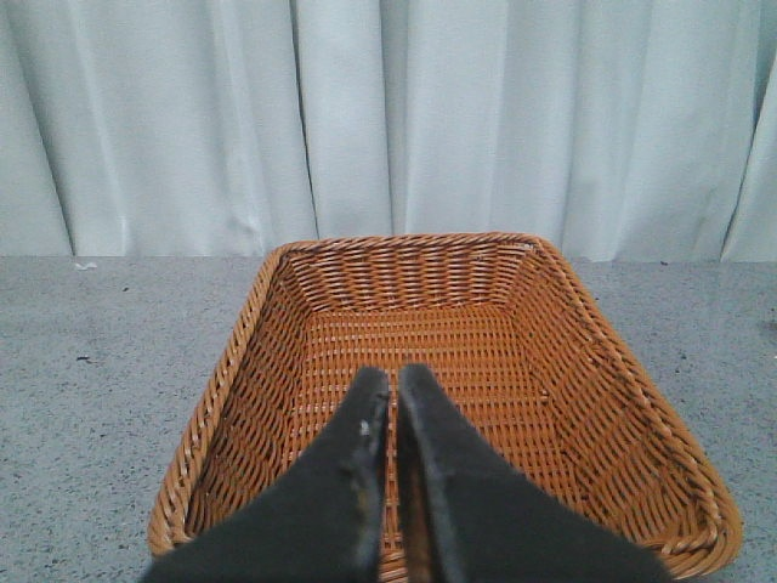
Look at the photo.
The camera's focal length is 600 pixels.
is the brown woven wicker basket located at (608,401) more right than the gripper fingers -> yes
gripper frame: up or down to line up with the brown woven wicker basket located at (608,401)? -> down
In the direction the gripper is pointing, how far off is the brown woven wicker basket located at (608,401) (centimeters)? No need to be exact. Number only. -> 19
